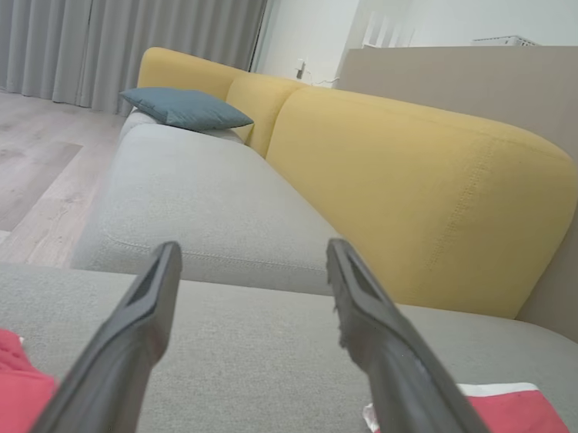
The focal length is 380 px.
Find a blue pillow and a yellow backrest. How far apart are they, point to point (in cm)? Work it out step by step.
Blue pillow: at (187, 109), depth ≈ 165.3 cm
Yellow backrest: at (440, 186), depth ≈ 69.4 cm
Offset across the image ≈ 75.8 cm
Depth offset = 165.3 − 69.4 = 95.9 cm
Distance = √(offset across the image² + depth offset²) = √(75.8² + 95.9²) = 122.2 cm
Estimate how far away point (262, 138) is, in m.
1.775
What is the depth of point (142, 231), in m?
0.632
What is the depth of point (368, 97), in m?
1.117
